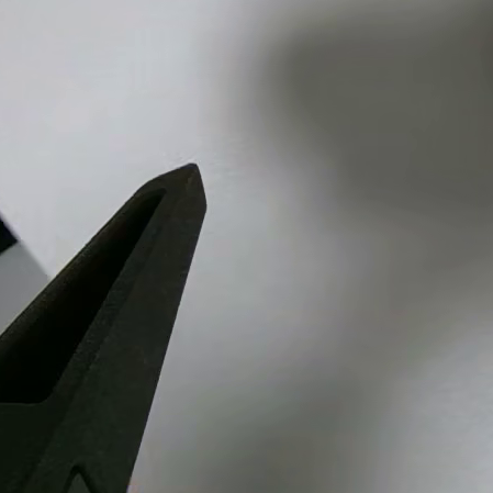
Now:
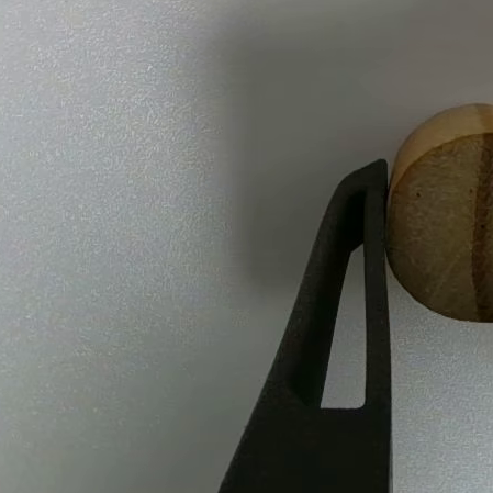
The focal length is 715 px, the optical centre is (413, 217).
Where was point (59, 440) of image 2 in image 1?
[267, 228]
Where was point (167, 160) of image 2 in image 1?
[386, 4]
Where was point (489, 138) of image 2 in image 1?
out of view
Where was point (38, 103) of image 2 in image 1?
out of view
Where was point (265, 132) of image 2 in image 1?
out of view
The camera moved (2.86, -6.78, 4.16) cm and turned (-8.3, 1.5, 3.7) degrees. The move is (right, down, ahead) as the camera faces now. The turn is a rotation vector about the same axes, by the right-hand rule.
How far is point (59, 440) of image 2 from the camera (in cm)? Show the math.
Match in image 1: (267, 228)
Lens distortion: small
Without the rotation = (267, 228) rotated by (8.3, -1.5, -3.7) degrees = (244, 134)
Parallax in y = 134 - 440 = -306 px
Pixels from centre = 134 - 217 = -83 px
Depth = (focal length * move down - pixels from centre * move ahead) / parallax = (715 * (-6.78) - (-83) * 4.16) / (-306) = (-4847.7 - (-345.28)) / (-306) = -4502.42 / (-306) = 14.7 cm
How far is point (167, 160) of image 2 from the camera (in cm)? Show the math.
Match in image 1: (386, 4)
Lens distortion: small
Without the rotation = (386, 4) rotated by (8.3, -1.5, -3.7) degrees = (347, -112)
Parallax in y = -112 - 160 = -272 px
Pixels from centre = -112 - 217 = -329 px
Depth = (focal length * move down - pixels from centre * move ahead) / parallax = (715 * (-6.78) - (-329) * 4.16) / (-272) = (-4847.7 - (-1368.64)) / (-272) = -3479.06 / (-272) = 12.8 cm
